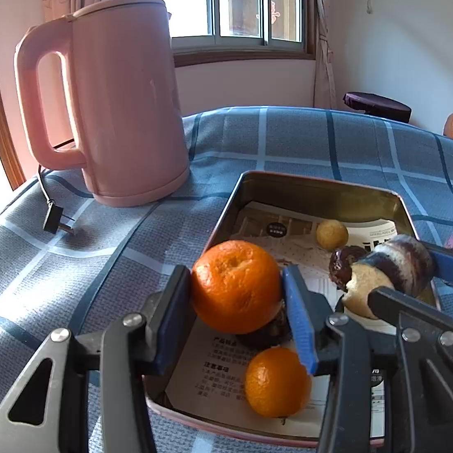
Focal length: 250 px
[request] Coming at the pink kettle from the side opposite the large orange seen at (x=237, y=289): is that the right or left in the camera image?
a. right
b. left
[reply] b
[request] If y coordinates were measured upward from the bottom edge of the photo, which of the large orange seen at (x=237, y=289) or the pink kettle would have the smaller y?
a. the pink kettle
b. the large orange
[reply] b
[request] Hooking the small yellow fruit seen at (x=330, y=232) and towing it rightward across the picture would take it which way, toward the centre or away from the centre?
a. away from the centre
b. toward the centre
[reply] a
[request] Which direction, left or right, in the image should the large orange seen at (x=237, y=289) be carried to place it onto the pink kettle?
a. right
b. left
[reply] b
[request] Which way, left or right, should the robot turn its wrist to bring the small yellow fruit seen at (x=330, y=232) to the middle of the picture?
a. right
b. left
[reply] a
